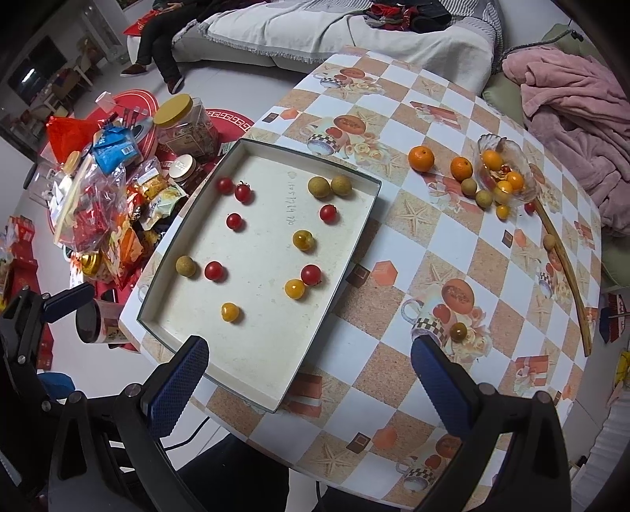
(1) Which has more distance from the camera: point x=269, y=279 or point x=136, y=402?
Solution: point x=269, y=279
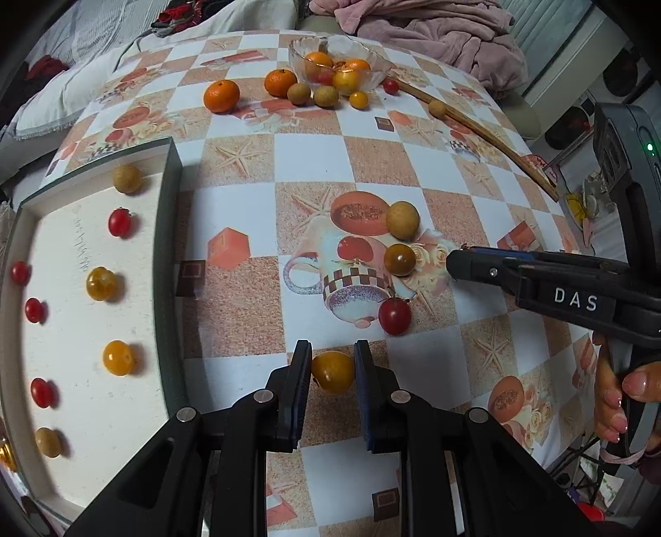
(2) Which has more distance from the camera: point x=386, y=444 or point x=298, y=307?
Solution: point x=298, y=307
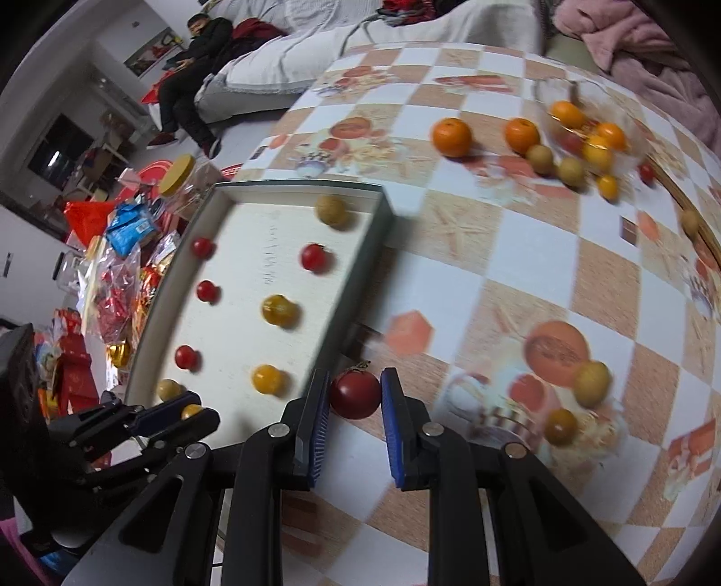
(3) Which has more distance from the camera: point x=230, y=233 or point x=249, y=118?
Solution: point x=249, y=118
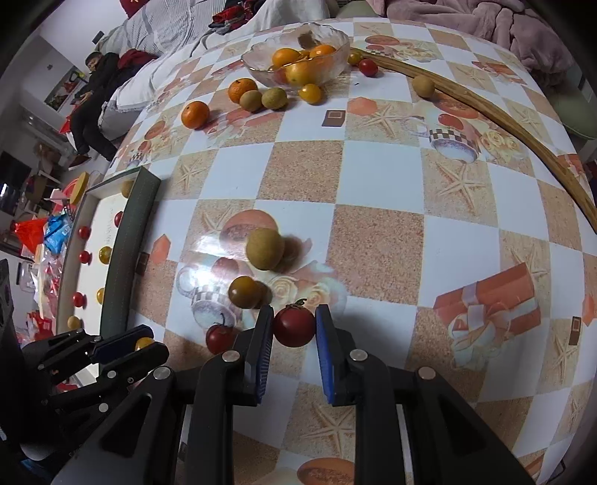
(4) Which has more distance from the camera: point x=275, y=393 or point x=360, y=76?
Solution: point x=360, y=76
